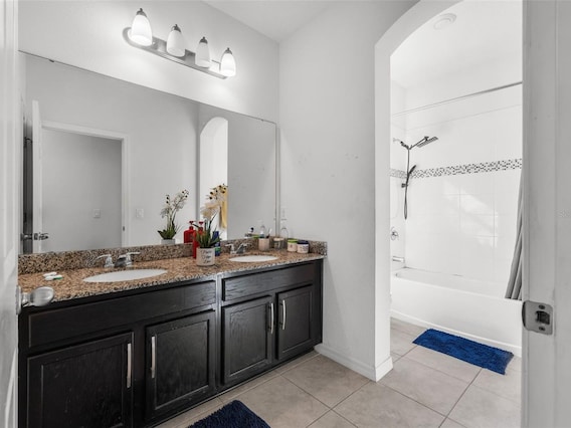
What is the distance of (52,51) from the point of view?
1536 millimetres

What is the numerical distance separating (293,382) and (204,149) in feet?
6.11

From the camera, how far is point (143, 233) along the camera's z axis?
1890 mm

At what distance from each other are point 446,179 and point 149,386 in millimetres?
3606

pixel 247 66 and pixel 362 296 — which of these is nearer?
pixel 362 296

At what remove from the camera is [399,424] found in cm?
158

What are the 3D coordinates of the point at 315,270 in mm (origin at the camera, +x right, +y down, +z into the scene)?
(236, 463, 2290)

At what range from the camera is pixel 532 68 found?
0.57m

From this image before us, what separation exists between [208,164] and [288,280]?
113 centimetres

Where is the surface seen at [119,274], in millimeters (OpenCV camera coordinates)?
(-980, 358, 1596)

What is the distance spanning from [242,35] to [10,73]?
2304 mm

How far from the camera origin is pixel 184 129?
83.0 inches

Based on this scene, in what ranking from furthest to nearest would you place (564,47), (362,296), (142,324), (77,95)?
(362,296) → (77,95) → (142,324) → (564,47)

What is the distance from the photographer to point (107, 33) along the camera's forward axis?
1.70m

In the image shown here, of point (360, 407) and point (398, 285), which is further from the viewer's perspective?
point (398, 285)

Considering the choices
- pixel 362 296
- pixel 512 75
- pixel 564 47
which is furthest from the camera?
pixel 512 75

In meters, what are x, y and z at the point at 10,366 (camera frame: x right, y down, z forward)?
(-0.58, 0.32, 0.57)

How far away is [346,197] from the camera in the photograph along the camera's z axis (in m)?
2.19

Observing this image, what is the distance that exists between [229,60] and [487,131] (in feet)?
9.38

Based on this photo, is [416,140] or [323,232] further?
[416,140]

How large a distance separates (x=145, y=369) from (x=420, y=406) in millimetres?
1607

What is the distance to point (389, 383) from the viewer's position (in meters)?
1.96

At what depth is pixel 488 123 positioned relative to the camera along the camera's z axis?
3.19 m
